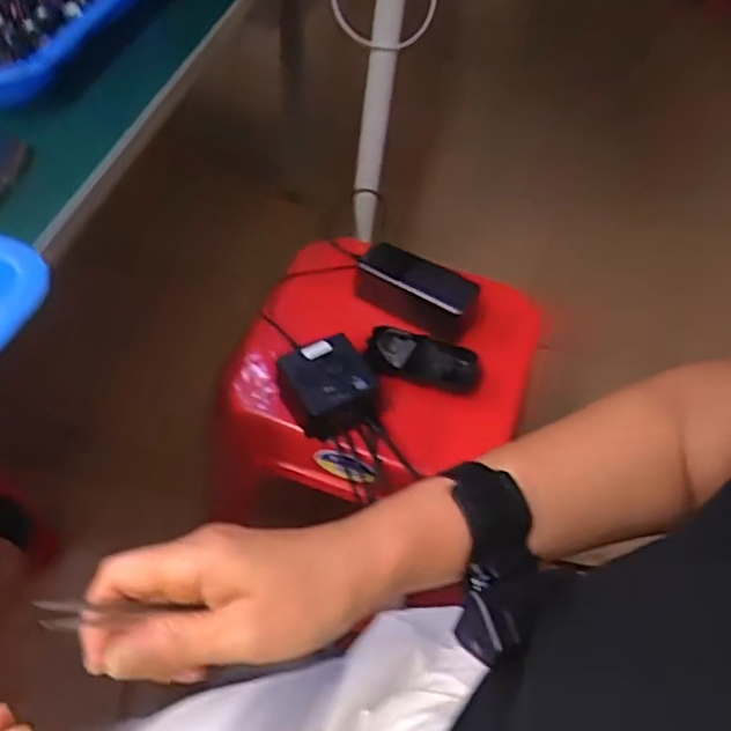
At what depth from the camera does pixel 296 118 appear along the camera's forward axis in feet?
4.280

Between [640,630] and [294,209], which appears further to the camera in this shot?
[294,209]

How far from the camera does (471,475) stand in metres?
0.366

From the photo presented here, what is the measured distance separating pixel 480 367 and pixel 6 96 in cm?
45.6

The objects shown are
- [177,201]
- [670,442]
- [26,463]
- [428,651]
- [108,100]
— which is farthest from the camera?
[177,201]

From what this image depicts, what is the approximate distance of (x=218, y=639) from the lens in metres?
0.300

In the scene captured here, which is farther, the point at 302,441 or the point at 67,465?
the point at 67,465

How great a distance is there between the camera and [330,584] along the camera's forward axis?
316mm

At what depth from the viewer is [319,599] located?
312mm

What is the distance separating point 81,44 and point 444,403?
43.5 centimetres

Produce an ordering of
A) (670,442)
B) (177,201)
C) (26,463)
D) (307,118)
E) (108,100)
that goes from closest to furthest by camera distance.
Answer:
(670,442)
(108,100)
(26,463)
(307,118)
(177,201)

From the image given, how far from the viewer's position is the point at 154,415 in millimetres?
1143

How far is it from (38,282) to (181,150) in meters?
1.106

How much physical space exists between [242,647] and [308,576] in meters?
0.040

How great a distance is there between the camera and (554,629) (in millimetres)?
316

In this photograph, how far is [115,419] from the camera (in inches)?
44.29

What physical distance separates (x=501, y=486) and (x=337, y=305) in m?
0.459

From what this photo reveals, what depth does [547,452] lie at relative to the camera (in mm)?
382

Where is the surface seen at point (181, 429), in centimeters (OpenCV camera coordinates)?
(-31.1, 10.8, 117.0)

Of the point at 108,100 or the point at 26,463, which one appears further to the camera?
the point at 26,463

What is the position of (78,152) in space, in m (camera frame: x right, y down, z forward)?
(-0.250, -0.186, 0.604)

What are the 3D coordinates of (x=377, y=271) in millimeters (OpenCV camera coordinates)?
(12, -95, 698)

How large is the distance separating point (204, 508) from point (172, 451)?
0.116 meters
